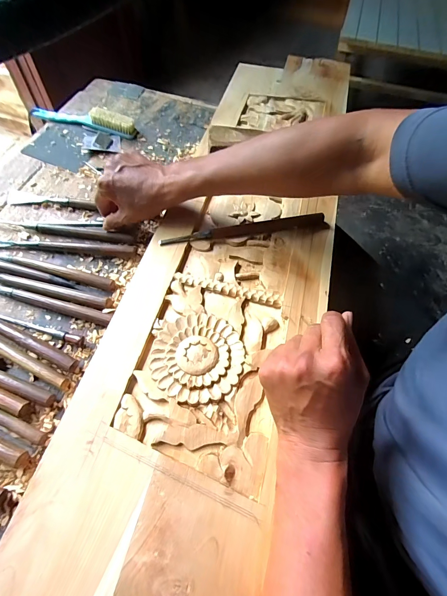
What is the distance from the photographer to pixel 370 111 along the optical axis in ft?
1.059

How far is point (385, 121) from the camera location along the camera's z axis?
12.25 inches

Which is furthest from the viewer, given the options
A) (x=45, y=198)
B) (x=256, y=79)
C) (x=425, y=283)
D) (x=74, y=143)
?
(x=425, y=283)

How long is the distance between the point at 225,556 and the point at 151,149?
0.653 m

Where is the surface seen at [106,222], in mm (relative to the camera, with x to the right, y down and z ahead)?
(-183, -117, 480)

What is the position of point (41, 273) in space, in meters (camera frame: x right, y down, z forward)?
(-0.266, -0.036, 0.451)

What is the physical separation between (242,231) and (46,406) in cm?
34.2

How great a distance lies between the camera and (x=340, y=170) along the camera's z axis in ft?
1.139

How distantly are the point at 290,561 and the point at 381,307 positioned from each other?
0.427m

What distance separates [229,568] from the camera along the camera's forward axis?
0.262 meters

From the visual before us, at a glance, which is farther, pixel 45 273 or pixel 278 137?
pixel 45 273

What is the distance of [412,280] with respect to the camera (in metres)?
1.080

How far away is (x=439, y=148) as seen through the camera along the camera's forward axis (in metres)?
0.262

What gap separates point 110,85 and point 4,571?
0.867m

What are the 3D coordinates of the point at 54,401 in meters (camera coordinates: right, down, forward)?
(-0.205, 0.125, 0.373)

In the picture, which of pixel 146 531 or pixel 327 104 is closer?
pixel 146 531

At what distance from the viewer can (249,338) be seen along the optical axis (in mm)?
372

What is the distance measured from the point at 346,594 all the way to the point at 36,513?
261 millimetres

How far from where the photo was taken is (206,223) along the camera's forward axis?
474mm

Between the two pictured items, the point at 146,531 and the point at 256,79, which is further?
the point at 256,79

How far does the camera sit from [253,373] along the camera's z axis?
35.1cm

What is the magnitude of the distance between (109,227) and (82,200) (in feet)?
0.331

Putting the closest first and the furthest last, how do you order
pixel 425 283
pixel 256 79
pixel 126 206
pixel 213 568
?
1. pixel 213 568
2. pixel 126 206
3. pixel 256 79
4. pixel 425 283
